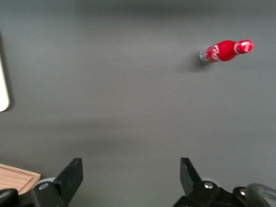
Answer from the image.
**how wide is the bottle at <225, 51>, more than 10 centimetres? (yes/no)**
No

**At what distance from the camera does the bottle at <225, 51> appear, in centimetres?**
I'd say 39.4 centimetres.

